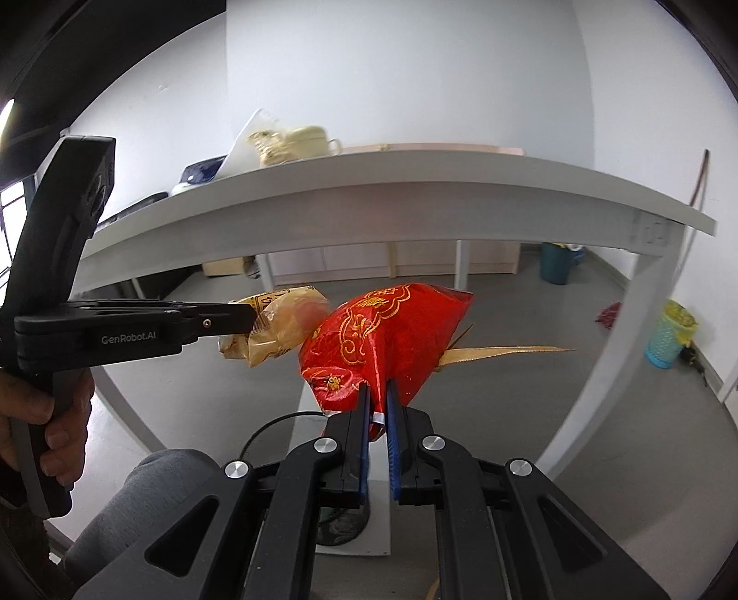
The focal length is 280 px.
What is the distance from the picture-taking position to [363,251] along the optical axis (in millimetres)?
1634

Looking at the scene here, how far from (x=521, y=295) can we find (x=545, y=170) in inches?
56.23

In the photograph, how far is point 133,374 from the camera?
3.687 ft

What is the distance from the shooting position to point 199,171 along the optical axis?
0.30 meters

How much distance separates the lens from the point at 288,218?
205 mm

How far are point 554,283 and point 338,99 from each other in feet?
5.85

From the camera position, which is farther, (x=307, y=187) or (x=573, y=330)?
(x=573, y=330)

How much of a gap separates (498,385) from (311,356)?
93.8 cm

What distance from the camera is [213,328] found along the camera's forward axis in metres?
0.16

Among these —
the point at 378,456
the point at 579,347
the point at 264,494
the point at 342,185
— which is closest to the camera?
the point at 264,494

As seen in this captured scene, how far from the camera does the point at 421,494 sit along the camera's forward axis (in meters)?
0.07

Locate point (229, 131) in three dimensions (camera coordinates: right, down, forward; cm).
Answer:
(-115.6, -152.3, 174.1)

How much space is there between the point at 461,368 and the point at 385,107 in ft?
5.25

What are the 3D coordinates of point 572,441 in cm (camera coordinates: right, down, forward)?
(38.8, 23.7, 41.1)

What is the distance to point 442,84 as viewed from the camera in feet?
4.36

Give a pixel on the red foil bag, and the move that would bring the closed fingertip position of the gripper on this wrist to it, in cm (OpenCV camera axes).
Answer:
(392, 333), offset (0.9, -3.0, 0.8)

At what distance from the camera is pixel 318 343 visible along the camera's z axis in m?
0.16

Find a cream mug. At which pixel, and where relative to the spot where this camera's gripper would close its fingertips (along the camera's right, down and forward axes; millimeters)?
(309,139), offset (-87, -285, 204)

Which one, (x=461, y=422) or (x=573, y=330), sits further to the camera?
(x=573, y=330)

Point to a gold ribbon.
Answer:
[503,353]
